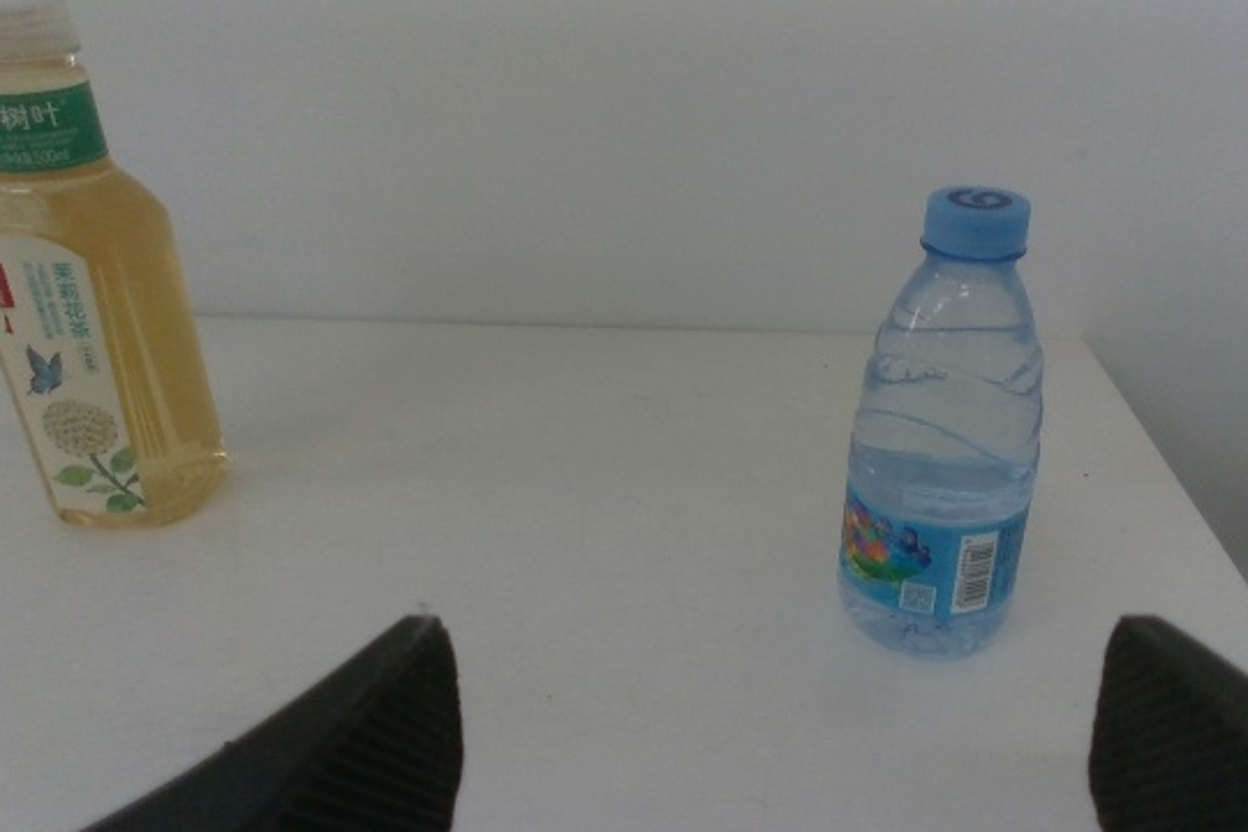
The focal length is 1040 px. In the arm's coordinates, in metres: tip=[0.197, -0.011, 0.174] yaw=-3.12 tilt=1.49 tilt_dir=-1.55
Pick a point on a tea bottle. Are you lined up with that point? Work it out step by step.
Tea bottle: at (88, 324)
Where the gripper would land if it went straight down: below the picture
Offset right in the picture ≈ -0.245 m
Offset up in the picture ≈ 0.278 m
Picture right, in the arm's axes = (cos(yaw), sin(yaw)) = (cos(-3.12), sin(-3.12)) = (-1.000, -0.022)
Picture up, in the arm's axes = (-sin(yaw), cos(yaw)) = (0.022, -1.000)
Move = offset right × picture right + offset up × picture up = -0.245 × (-1.000, -0.022) + 0.278 × (0.022, -1.000) = (0.251, -0.273) m
New position = tip + move = (0.197, -0.011) + (0.251, -0.273) = (0.448, -0.284) m
Length of the move = √(0.251² + (-0.273)²) = 0.371 m
Lined up (within 0.02 m)? 0.371 ≥ 0.02, so no
